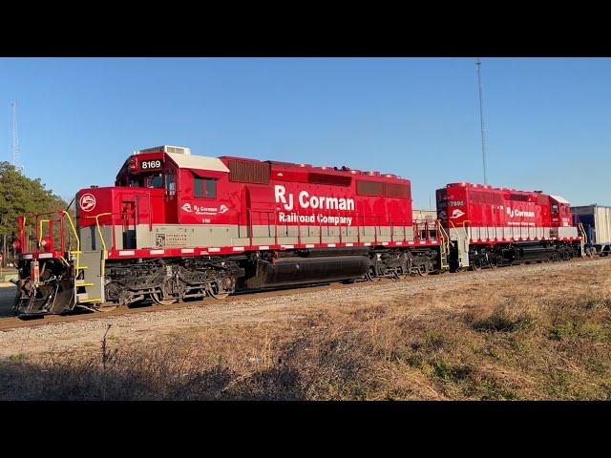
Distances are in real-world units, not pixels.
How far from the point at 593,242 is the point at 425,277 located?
74.9 ft

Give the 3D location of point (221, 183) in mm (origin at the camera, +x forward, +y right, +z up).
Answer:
(15844, -2467, 1324)

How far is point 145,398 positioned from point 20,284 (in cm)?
930

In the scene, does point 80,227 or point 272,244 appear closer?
point 80,227

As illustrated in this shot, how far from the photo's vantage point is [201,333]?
9.20 m

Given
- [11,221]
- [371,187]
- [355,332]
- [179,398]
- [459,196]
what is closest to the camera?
[179,398]

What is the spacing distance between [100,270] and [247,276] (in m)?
4.96

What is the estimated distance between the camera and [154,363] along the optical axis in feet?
19.9

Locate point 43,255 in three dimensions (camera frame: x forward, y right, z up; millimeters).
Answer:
(12547, -6059, -607)

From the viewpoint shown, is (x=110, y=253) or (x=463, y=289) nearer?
(x=110, y=253)

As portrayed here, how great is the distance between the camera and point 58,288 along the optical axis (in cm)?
1255

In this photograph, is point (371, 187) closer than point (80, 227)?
No

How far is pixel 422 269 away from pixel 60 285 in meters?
14.8

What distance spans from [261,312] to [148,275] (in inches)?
141

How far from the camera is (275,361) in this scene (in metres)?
6.72

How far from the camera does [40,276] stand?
12656mm

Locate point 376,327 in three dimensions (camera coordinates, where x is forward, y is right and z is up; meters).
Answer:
(8.57, 1.12, -1.56)

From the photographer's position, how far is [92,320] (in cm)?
1165

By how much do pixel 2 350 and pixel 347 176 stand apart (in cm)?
1357

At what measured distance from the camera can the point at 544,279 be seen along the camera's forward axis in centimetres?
1797

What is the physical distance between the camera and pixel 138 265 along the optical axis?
44.8ft

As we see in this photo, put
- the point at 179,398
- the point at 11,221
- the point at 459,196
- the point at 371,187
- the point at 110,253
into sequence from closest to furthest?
1. the point at 179,398
2. the point at 110,253
3. the point at 371,187
4. the point at 459,196
5. the point at 11,221

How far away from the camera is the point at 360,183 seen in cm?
2031
